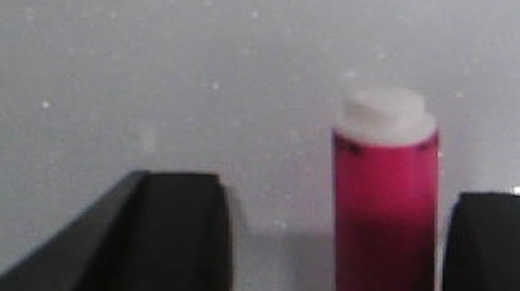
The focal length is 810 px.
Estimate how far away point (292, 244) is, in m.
0.12
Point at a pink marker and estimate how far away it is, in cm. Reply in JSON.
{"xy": [385, 137], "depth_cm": 10.7}
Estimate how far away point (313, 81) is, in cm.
11.9
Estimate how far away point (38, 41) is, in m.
0.11
